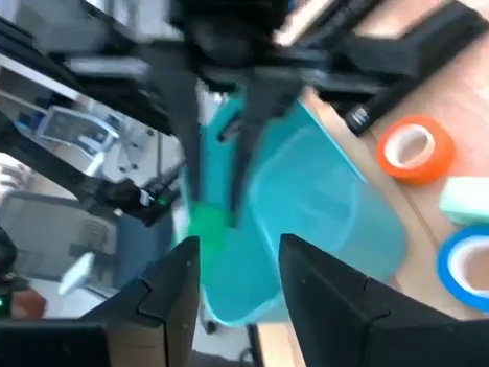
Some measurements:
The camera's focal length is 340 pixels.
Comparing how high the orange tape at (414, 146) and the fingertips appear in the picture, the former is higher.
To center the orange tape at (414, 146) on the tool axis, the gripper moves 0.20 metres to the right and 0.02 metres down.
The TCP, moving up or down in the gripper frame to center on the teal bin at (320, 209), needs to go 0.11 metres down.
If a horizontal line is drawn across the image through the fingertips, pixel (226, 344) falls below it.
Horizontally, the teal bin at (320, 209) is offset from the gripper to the right.
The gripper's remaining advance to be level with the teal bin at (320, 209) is 0.28 metres.
